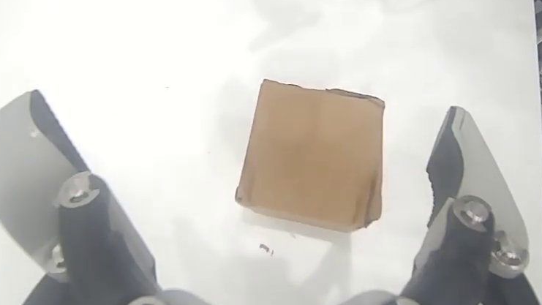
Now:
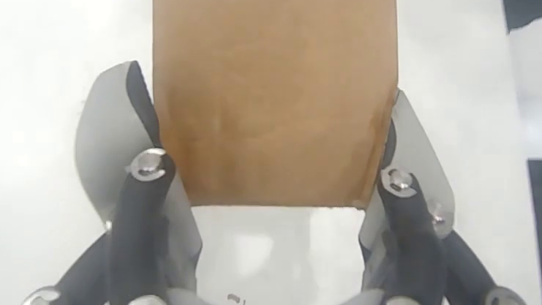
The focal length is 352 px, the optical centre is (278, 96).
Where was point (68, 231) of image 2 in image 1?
[147, 181]
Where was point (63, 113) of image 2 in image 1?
[151, 94]
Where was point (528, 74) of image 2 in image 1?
out of view
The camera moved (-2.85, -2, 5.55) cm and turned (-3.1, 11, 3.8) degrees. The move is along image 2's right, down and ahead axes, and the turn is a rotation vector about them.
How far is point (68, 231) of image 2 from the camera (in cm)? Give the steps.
Same point in image 1: (147, 181)
Lens distortion: too large to triangulate
Depth by eye: about 21.6 cm
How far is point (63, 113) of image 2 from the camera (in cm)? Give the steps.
Same point in image 1: (151, 94)
Lens distortion: too large to triangulate
Depth by eye: about 24.1 cm
